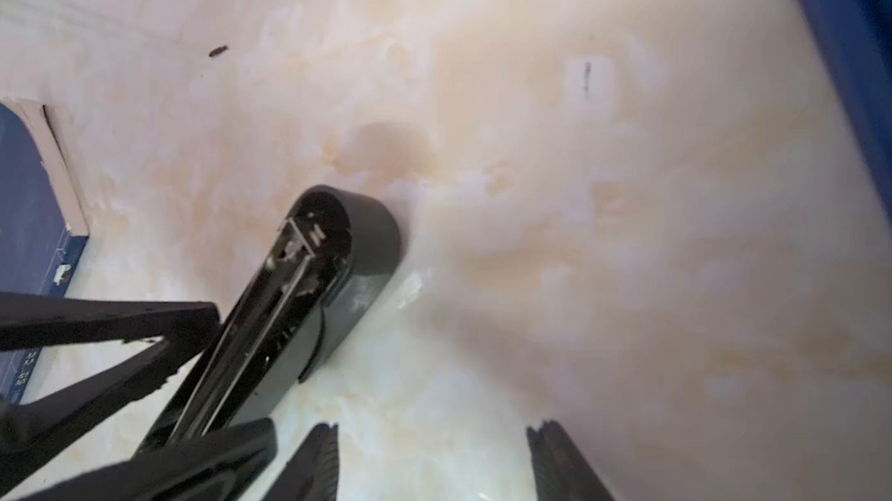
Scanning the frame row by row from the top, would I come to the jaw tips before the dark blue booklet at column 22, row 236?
no
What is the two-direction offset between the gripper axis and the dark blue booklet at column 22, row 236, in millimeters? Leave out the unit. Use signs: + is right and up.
[-267, -60]
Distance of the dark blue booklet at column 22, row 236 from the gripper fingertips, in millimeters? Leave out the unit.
331
